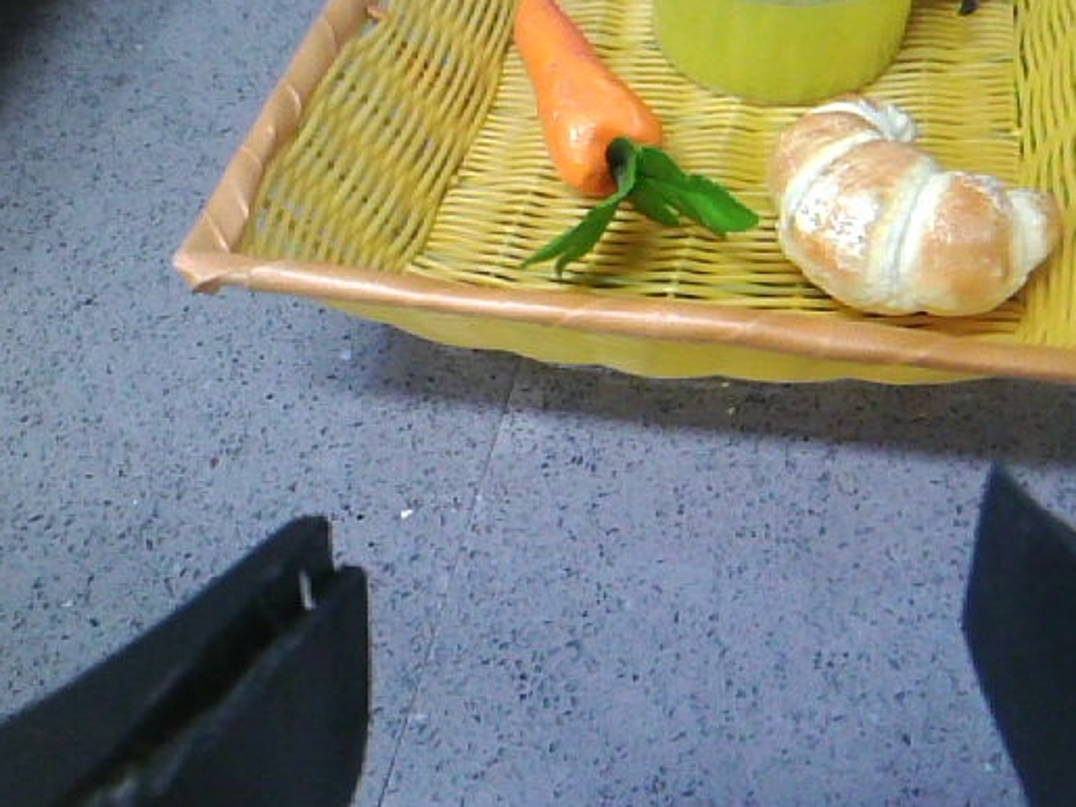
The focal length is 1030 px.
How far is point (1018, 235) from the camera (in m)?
0.314
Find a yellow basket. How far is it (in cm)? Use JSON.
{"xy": [387, 191], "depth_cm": 35.9}
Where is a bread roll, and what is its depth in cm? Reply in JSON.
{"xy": [893, 233], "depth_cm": 31.0}
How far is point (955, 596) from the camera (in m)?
0.304
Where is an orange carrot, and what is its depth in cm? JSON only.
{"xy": [588, 105], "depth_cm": 35.8}
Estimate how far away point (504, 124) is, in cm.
41.4
